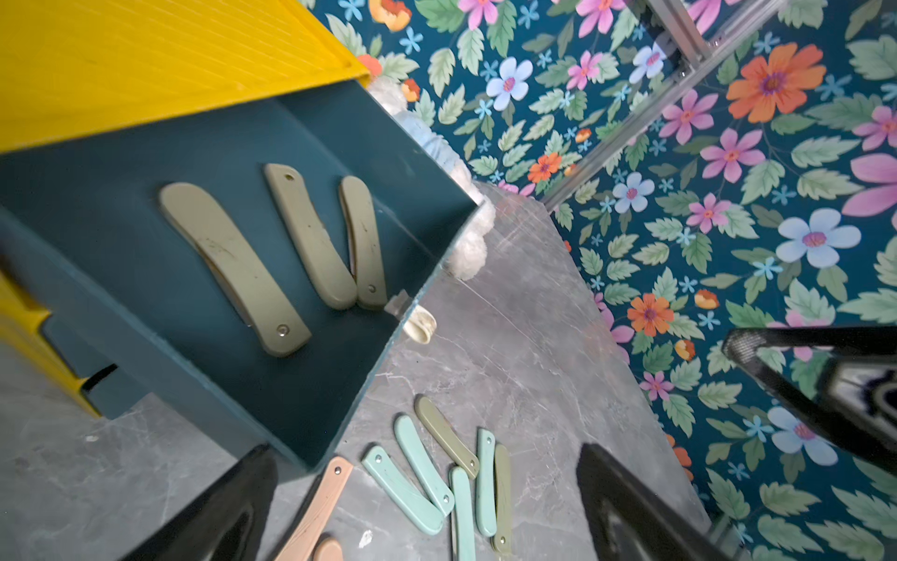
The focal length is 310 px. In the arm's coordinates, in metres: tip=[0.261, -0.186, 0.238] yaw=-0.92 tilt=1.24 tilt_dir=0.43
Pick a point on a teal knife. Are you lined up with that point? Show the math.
Teal knife: pixel (440, 495)
Going straight down, the gripper lands at: (275, 527)
Gap right in the image: about 0.148 m
Gap up in the image: about 0.031 m
Image right, in the arm's axes = (cos(yaw), sin(yaw)) = (cos(-0.92), sin(-0.92)) = (0.606, -0.796)
Image up, in the arm's axes = (-sin(yaw), cos(yaw)) = (0.796, 0.606)
Move = gap right * image right + gap up * image up = 0.148 * (0.606, -0.796) + 0.031 * (0.796, 0.606) = (0.114, -0.099) m
New position = tip + move = (0.261, -0.186) + (0.114, -0.099) = (0.375, -0.285) m
Length of the move = sqrt(0.114^2 + (-0.099)^2) = 0.151 m
Lined up (within 0.02 m)? 0.151 >= 0.02, so no
